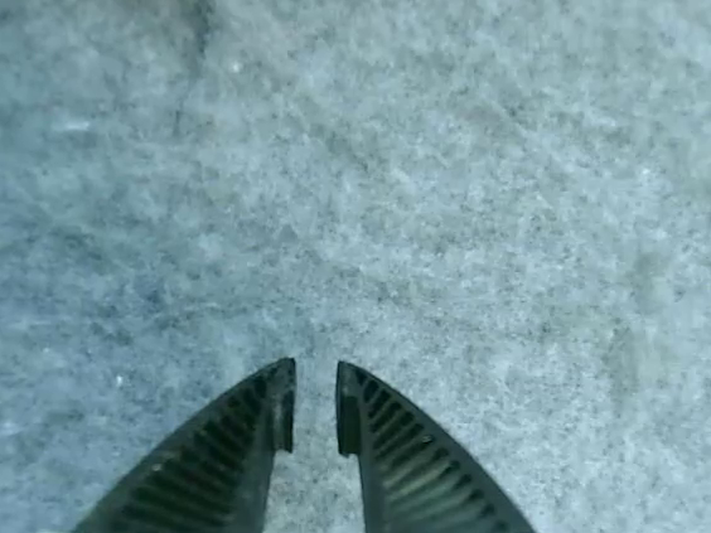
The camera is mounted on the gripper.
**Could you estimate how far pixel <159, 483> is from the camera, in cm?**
8.4cm

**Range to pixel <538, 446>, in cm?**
13.9cm

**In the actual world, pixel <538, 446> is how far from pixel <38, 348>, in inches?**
4.5in

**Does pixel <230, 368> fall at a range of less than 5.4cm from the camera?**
nope

